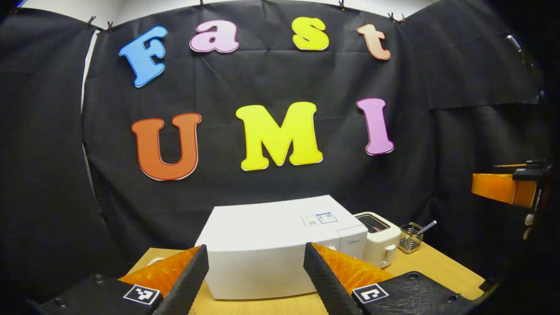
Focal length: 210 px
<question>For this image, determine the depth of the white microwave seen at (262, 244). Measure in cm. Tell me briefly.</question>
<answer>Looking through the camera, the white microwave seen at (262, 244) is about 36.5 centimetres away.</answer>
<question>How far into the scene is the spot at (238, 273), counting from the camera (cm)? Tell me briefly.</question>
<answer>The spot at (238, 273) is at a depth of 36.1 centimetres.</answer>
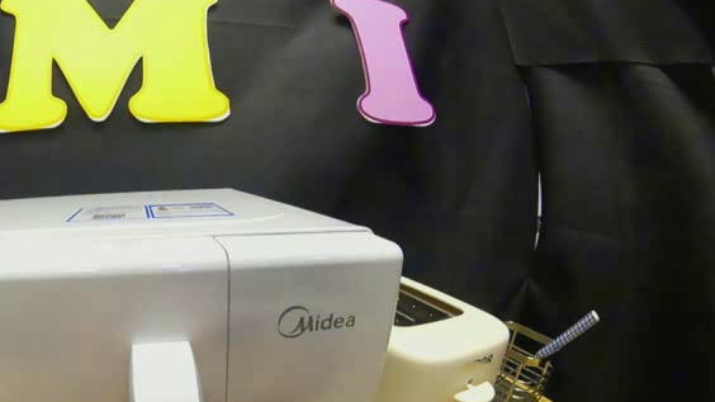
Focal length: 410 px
<question>For this image, determine the depth of the microwave seen at (31, 363). Measure in cm. Tell me briefly.</question>
<answer>Looking through the camera, the microwave seen at (31, 363) is about 7.9 centimetres away.</answer>
<question>How far into the scene is the control panel seen at (309, 350), counting from the camera (cm)? Tell me briefly.</question>
<answer>The control panel seen at (309, 350) is at a depth of 13.1 centimetres.</answer>
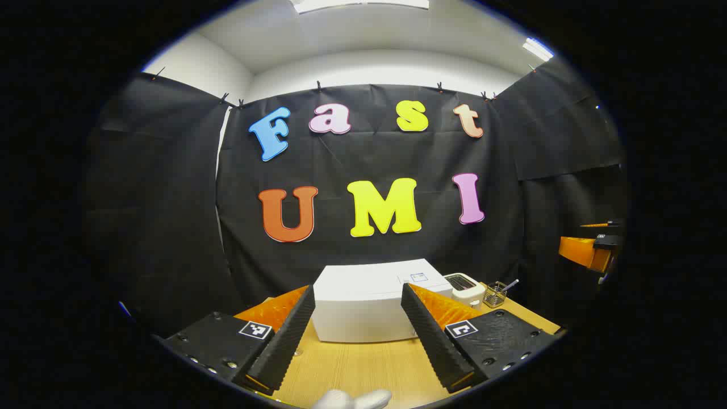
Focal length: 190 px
<question>For this image, determine the depth of the closed microwave seen at (377, 300). Measure in cm. Tell me briefly.</question>
<answer>Looking through the camera, the closed microwave seen at (377, 300) is about 37.6 centimetres away.</answer>
<question>How far into the scene is the spot at (340, 158), counting from the camera (cm)? Tell me briefly.</question>
<answer>The spot at (340, 158) is at a depth of 82.6 centimetres.</answer>
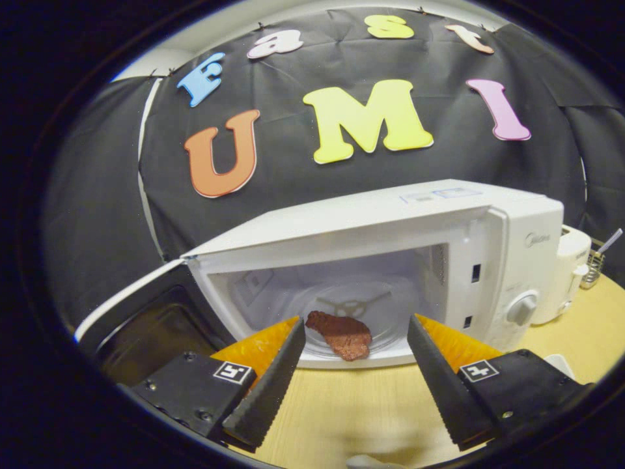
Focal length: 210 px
<question>For this image, determine the depth of the food seen at (340, 334). Measure in cm. Tell me briefly.</question>
<answer>Looking through the camera, the food seen at (340, 334) is about 28.5 centimetres away.</answer>
<question>How far into the scene is the spot at (252, 126), counting from the camera (cm)? Tell me briefly.</question>
<answer>The spot at (252, 126) is at a depth of 58.6 centimetres.</answer>
